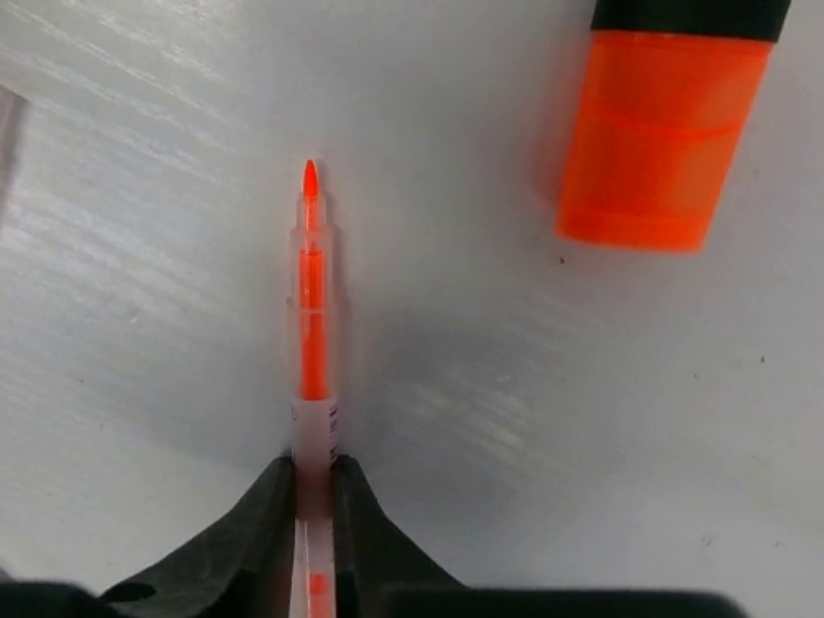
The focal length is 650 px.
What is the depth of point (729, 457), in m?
0.147
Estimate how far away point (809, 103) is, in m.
0.110
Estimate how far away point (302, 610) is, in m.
0.169
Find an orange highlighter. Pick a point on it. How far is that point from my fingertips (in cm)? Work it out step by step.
Where the fingertips would meet: pixel (313, 474), depth ≈ 14.9 cm
Orange highlighter: pixel (678, 66), depth ≈ 9.4 cm
Forward = object depth - fingertip depth = 9.4 - 14.9 = -5.5 cm
Right of the fingertips ≈ 5.6 cm
Down from the fingertips ≈ -6.7 cm
Total distance = √(forward² + right² + down²) = √((-5.5)² + 5.6² + (-6.7)²) = 10.3 cm
